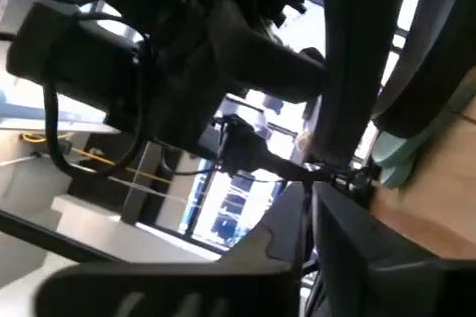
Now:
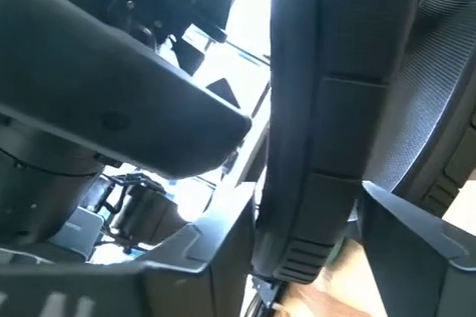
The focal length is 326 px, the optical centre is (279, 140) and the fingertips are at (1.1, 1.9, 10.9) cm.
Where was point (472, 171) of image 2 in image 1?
[469, 70]
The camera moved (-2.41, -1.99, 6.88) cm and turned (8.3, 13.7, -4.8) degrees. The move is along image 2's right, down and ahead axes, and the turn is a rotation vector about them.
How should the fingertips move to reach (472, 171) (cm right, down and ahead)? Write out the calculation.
Same point in image 1: (469, 70)
Lens distortion: small
Corrected for the turn = (469, 70) rotated by (-8.3, -13.7, 4.8) degrees = (376, 134)
Disparity in x = 376 - 472 = -96 px
Pixels from centre = 376 - 279 = 97 px
Depth = (focal length × move right - pixels from centre × move ahead) / disparity = (326 × (-2.41) - 97 × 6.88) / (-96) = (-785.66 - 667.36) / (-96) = -1453.02 / (-96) = 15.1 cm
Right of the camera = (x - centre x) × depth / focal length = (472 - 279) × 15.1 / 326 = 8.9 cm
Down from the camera = (y - centre y) × depth / focal length = (171 - 140) × 15.1 / 326 = 1.4 cm
Offset = (right, down, depth) - fingertips = (8.9, 1.4, 15.1) - (1.1, 1.9, 10.9) = (7.8, -0.5, 4.2) cm
Is that point where the fingertips would close? no
